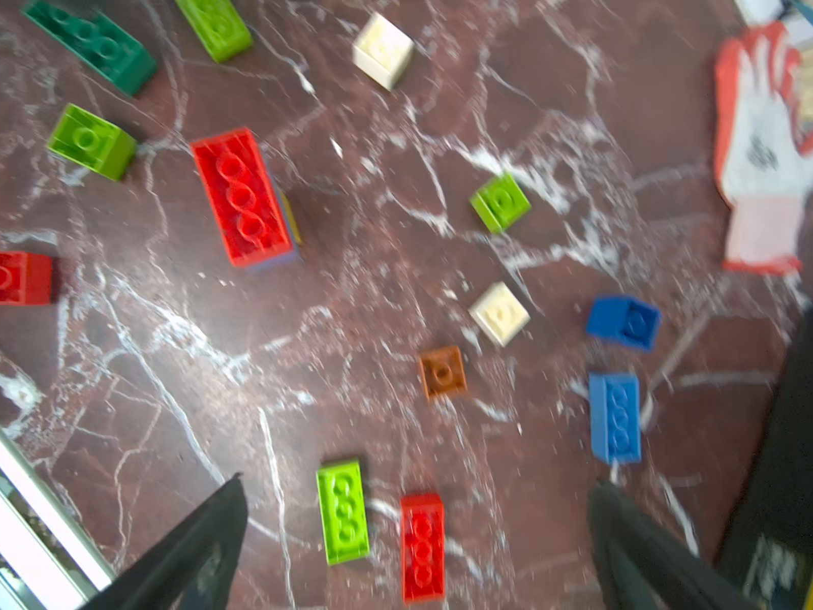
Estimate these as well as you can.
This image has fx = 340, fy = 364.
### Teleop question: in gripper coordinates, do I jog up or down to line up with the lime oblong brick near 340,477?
down

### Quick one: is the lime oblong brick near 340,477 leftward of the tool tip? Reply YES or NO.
YES

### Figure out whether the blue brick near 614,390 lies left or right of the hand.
right

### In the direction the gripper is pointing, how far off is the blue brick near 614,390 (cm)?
16.4 cm

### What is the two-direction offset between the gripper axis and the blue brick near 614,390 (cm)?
right 16.5 cm, down 10.4 cm

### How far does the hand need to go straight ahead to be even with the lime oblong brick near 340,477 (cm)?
11.5 cm

